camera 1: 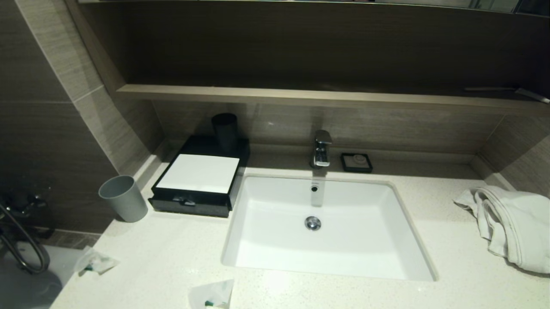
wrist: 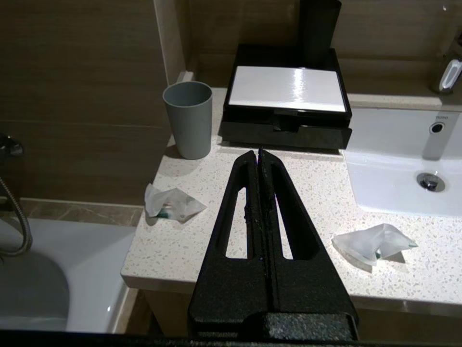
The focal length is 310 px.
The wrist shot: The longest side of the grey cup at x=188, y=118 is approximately 12.7 centimeters.
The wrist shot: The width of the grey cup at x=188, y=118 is 6.6 centimeters.
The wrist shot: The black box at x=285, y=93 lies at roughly 55.4 centimeters from the camera.
